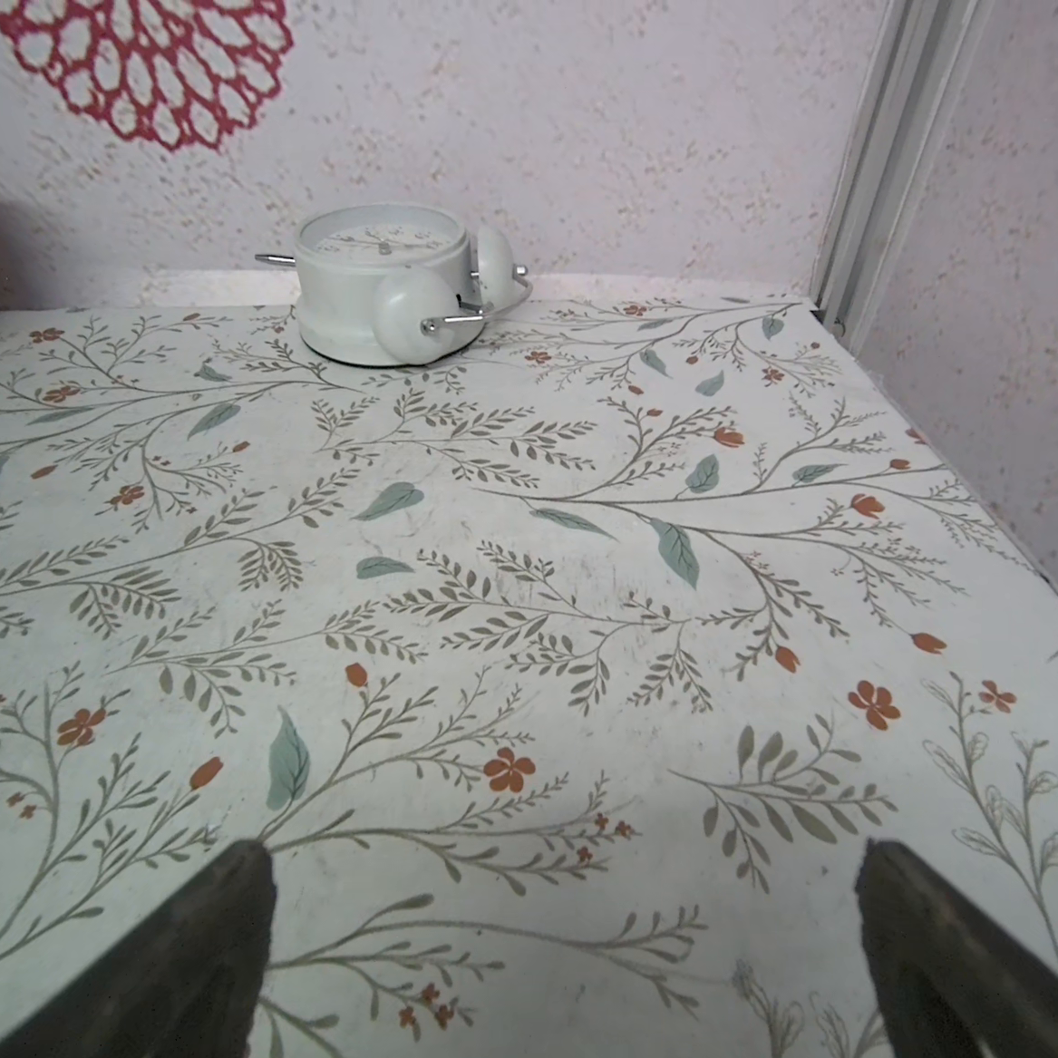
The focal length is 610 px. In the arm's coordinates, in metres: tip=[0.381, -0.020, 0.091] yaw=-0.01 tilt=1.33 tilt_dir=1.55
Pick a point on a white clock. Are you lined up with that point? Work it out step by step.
White clock: at (384, 284)
Spot straight below the gripper: (566, 1026)
Offset right in the image ≈ -0.100 m
Offset up in the image ≈ 0.285 m
Image right, in the arm's axes = (cos(yaw), sin(yaw)) = (cos(-0.01), sin(-0.01)) = (1.000, -0.010)
Image up, in the arm's axes = (-sin(yaw), cos(yaw)) = (0.010, 1.000)
Move = offset right × image right + offset up × image up = -0.100 × (1.000, -0.010) + 0.285 × (0.010, 1.000) = (-0.097, 0.286) m
New position = tip + move = (0.381, -0.020) + (-0.097, 0.286) = (0.284, 0.266) m
Length of the move = √((-0.097)² + 0.286²) = 0.302 m
Lined up (within 0.02 m)? 0.302 ≥ 0.02, so no
